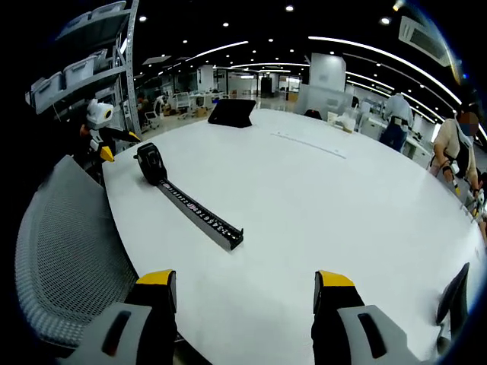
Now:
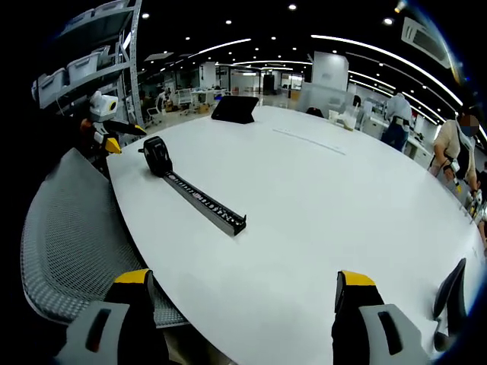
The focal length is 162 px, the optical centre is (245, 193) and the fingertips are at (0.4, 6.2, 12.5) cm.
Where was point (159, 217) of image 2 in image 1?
[153, 229]
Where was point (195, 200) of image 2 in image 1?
[190, 211]
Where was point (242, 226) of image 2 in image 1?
[239, 240]
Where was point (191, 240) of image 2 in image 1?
[185, 255]
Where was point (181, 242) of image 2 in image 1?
[175, 257]
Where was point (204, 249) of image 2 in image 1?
[199, 264]
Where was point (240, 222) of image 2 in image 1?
[236, 236]
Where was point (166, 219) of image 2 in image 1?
[160, 231]
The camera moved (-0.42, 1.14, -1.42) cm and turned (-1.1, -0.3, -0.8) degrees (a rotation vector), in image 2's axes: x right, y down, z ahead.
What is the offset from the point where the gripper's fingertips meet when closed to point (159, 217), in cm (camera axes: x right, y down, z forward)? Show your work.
Same point in image 1: (153, 229)
Lens distortion: too large to triangulate
Depth: about 24.4 cm
Right of the camera: about -14.5 cm
Down from the camera: about 4.0 cm
From the fingertips = (right, down, depth) - fingertips = (-14.5, 4.0, 24.4) - (0.4, 6.2, 12.5) = (-14.9, -2.2, 11.9) cm
Between the fingers? no
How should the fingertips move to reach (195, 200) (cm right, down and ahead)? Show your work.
Same point in image 1: (190, 211)
Lens distortion: small
With the camera's turn undone = (190, 211) rotated by (1.1, 0.3, 0.8) degrees = (191, 207)
Parallax in y = 207 - 200 = 7 px, too small to triangulate
Depth: about 27.1 cm
Right of the camera = (x - centre x) * depth / focal length = (195 - 245) * 27.1 / 162 = -8.4 cm
Down from the camera = (y - centre y) * depth / focal length = (200 - 193) * 27.1 / 162 = 1.2 cm
From the fingertips = (right, down, depth) - fingertips = (-8.4, 1.2, 27.1) - (0.4, 6.2, 12.5) = (-8.8, -5.0, 14.6) cm
Between the fingers? no
